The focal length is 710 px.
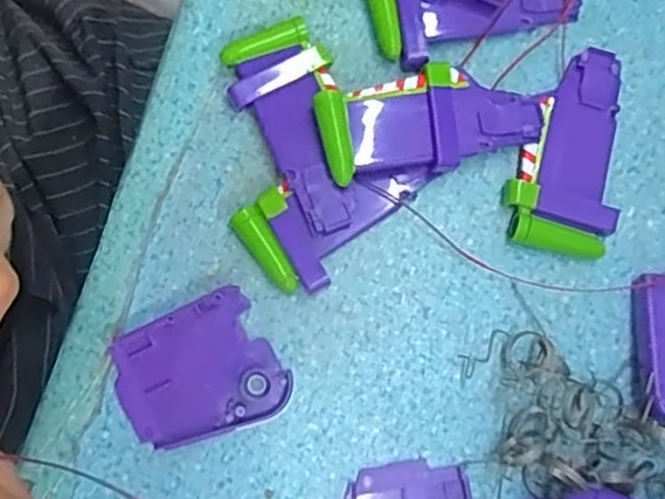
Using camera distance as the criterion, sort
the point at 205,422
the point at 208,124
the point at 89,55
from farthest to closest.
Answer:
the point at 89,55
the point at 208,124
the point at 205,422

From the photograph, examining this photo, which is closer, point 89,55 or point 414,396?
point 414,396

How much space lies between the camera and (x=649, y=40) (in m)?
0.317

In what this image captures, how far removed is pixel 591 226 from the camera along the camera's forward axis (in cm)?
29.0

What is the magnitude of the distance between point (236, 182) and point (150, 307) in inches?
2.45

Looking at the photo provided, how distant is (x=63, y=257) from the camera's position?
1.355ft

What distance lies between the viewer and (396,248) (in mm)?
294

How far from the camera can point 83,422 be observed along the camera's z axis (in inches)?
10.82

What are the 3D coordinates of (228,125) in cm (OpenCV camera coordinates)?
(-4.4, -5.3, 30.2)

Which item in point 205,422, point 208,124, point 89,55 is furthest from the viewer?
point 89,55

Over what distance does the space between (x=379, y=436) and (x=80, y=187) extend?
0.752 feet

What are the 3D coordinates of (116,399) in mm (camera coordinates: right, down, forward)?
(-84, 58, 276)

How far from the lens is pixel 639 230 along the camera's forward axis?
0.300 m

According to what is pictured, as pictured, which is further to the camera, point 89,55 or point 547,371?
point 89,55

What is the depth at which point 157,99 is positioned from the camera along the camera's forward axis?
30.3 centimetres

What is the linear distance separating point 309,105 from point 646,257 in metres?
0.152

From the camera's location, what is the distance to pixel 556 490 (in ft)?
0.905

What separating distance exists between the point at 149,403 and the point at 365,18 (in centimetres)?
18.6

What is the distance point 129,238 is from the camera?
0.950 feet

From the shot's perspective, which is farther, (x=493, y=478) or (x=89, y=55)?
(x=89, y=55)

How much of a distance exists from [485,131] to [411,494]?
146 mm

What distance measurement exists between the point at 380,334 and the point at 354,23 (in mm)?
135

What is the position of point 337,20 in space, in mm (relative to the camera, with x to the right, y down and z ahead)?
(2, -100, 312)
